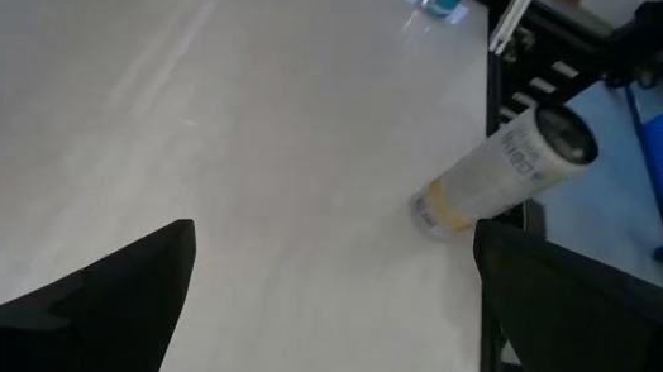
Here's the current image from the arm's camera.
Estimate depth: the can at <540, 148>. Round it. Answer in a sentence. Along the camera's viewing axis, the can at <540, 148> is 11 inches out.
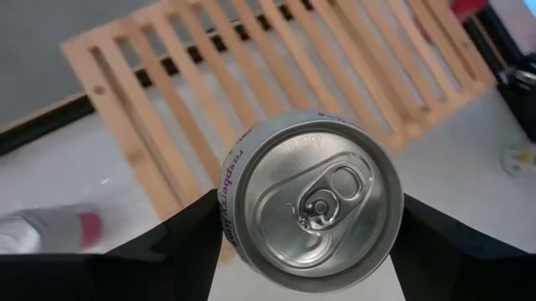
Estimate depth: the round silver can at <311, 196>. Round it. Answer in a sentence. Along the camera's viewing axis, the round silver can at <311, 196> is 3 inches out.
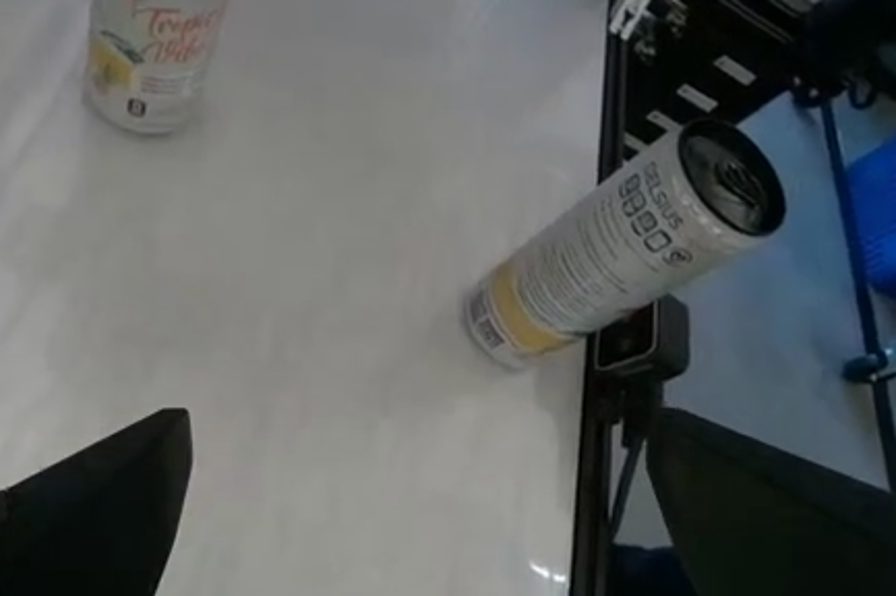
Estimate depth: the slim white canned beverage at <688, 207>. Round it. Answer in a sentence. Along the camera's viewing axis, the slim white canned beverage at <688, 207> is 10 inches out.
